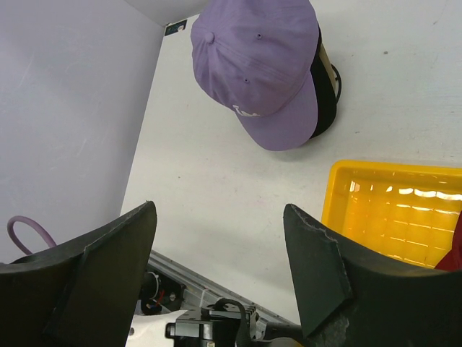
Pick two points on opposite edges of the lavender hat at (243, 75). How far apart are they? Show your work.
True span ≈ 17.1 cm
Edge pixels: (195, 75), (310, 75)
Span in the image = 310 - 195 = 115 px
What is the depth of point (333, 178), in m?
0.427
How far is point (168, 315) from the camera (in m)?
0.299
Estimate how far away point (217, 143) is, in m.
0.688
